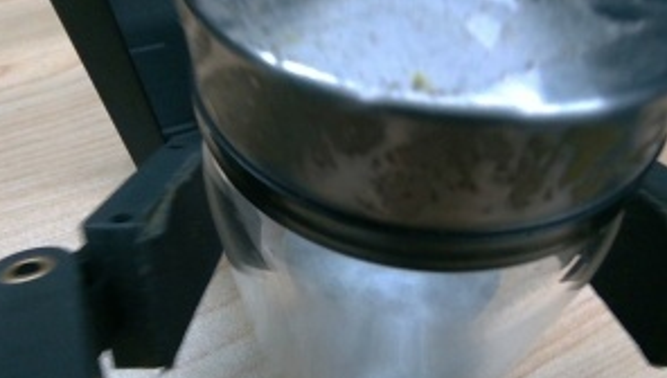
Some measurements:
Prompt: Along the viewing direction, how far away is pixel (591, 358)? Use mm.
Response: 127

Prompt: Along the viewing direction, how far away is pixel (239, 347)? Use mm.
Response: 129

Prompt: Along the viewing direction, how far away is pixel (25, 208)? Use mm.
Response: 153

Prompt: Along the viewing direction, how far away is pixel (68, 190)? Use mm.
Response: 156

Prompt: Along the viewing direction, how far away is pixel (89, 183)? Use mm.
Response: 157

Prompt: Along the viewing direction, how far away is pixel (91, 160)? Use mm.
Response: 162

